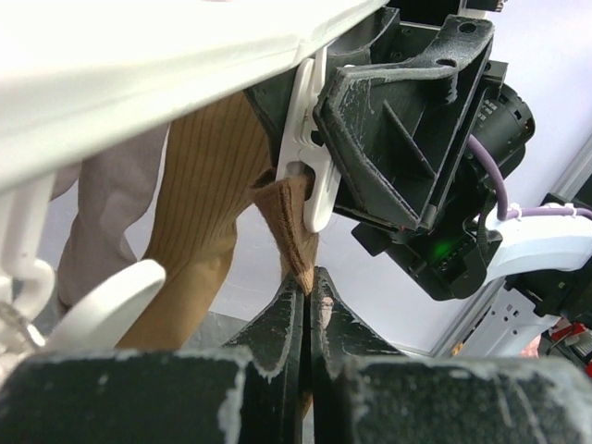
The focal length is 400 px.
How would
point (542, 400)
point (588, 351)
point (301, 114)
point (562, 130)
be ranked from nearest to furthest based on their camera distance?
point (542, 400) < point (301, 114) < point (562, 130) < point (588, 351)

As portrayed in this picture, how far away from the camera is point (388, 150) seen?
0.144m

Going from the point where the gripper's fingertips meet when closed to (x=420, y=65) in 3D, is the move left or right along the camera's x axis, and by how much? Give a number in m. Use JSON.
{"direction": "right", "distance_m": 0.041}

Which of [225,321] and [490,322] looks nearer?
[490,322]

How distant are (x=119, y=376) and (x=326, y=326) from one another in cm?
6.0

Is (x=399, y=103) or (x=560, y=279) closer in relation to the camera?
(x=399, y=103)

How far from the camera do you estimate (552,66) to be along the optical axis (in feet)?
2.189

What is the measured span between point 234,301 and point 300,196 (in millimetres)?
672

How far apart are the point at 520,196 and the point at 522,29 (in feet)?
1.035

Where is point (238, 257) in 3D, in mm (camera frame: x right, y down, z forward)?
(-106, 66, 746)

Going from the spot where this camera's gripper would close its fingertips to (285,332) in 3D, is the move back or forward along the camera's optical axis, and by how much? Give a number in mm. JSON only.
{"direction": "back", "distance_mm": 64}

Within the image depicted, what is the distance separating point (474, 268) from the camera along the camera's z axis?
11.13 inches

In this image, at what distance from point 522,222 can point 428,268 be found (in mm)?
131

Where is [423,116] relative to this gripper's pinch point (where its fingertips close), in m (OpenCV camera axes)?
(0.050, -0.064, 0.020)

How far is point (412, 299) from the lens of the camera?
34.02 inches

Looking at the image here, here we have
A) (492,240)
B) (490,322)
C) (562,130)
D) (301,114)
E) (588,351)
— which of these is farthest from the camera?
(588,351)

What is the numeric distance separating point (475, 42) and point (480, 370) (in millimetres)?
174

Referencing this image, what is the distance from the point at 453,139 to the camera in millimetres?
176

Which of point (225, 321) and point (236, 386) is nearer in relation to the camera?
point (236, 386)

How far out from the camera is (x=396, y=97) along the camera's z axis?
13.5 centimetres

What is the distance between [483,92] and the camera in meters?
0.182

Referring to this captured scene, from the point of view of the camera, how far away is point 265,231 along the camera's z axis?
2.408ft

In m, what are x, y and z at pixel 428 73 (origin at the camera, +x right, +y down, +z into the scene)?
(0.048, -0.053, 0.141)

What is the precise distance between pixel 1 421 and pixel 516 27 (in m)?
0.784

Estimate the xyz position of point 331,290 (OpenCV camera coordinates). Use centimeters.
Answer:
(1.0, 2.0, 11.3)

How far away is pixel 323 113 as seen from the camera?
0.350 feet

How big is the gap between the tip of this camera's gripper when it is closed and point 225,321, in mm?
623
